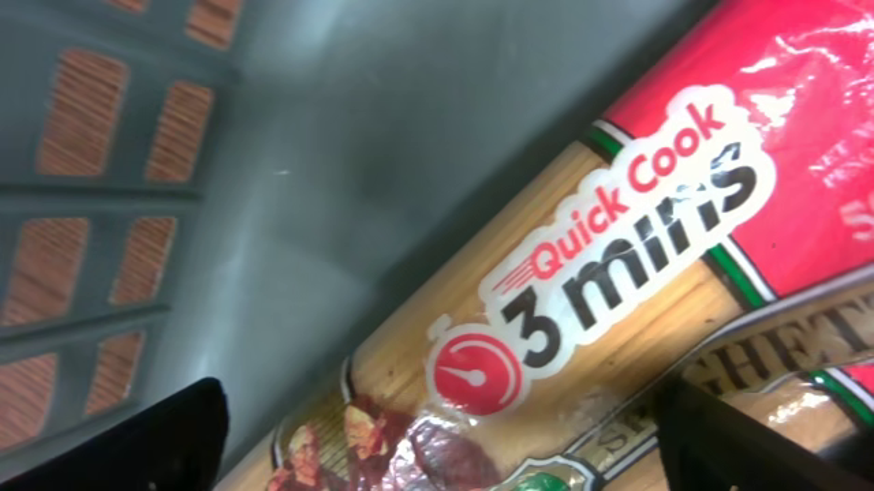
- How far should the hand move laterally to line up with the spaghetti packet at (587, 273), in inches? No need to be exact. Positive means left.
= -1
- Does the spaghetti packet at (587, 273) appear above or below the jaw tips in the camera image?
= above
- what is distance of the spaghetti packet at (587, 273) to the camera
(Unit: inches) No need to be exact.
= 3
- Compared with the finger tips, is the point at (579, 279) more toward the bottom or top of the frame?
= top
